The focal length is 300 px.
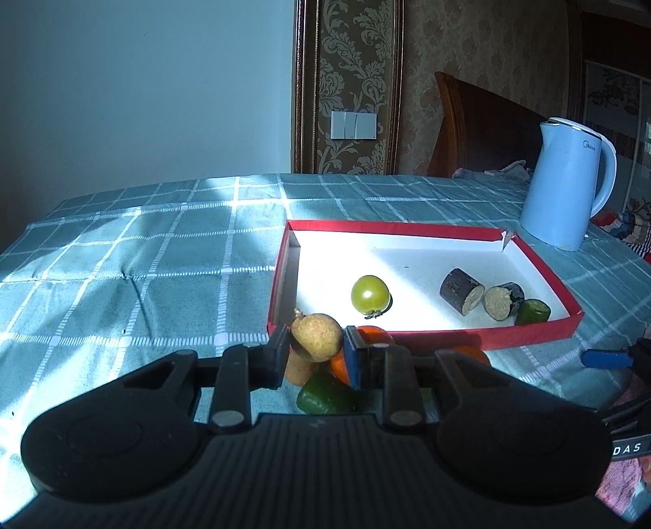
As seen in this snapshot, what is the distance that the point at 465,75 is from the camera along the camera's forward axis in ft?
3.544

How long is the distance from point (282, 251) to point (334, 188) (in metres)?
0.329

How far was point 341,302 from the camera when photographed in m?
0.287

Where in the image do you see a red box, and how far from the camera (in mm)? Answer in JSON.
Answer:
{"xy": [427, 338], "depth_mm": 208}

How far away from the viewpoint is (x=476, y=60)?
3.505 feet

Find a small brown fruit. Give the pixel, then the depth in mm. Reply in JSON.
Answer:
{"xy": [317, 337], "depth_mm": 141}

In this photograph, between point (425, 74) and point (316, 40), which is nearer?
point (316, 40)

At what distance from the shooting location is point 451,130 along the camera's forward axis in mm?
1031

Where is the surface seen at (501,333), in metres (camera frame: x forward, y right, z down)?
(0.209, 0.150, 0.062)

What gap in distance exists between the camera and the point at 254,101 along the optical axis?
2.565 ft

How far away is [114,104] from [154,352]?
75.8 cm

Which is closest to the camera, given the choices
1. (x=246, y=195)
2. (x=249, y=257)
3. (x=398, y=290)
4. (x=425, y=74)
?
(x=398, y=290)

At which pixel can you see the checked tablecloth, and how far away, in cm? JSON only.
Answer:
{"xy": [163, 261], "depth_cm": 33.6}

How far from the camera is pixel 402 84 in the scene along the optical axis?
35.93 inches

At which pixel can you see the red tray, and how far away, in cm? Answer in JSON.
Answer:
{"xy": [529, 338], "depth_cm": 22.1}

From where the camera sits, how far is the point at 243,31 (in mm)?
660

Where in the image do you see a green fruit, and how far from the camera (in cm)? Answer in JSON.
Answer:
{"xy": [326, 397], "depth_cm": 16.8}

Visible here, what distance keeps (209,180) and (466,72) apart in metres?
1.233

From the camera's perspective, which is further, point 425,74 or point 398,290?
point 425,74

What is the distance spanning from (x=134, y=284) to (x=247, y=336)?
0.156 metres

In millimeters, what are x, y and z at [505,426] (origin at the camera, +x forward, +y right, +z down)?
(50, 42, 38)

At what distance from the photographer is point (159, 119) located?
2.273 feet

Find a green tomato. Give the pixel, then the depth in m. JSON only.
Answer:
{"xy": [369, 294], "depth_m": 0.255}
